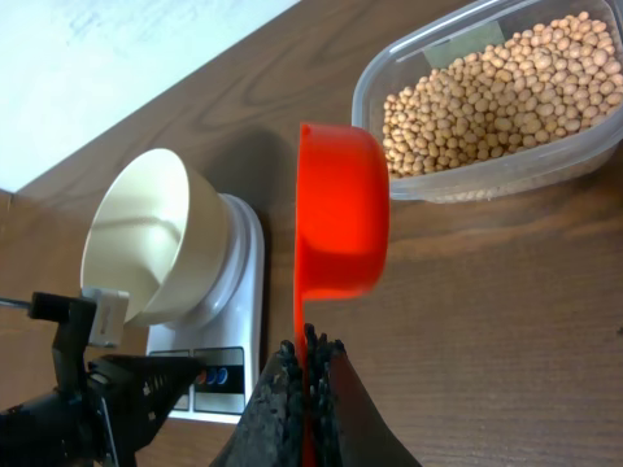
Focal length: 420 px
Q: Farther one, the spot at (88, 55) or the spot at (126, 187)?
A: the spot at (88, 55)
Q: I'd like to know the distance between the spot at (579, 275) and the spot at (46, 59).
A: 68.3cm
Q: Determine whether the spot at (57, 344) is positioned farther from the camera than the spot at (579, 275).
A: yes
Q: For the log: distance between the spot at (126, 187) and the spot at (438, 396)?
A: 33.9cm
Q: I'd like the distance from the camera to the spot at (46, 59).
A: 57.8cm
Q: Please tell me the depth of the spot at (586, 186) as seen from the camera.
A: 26.0cm
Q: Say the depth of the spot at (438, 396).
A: 27.4cm
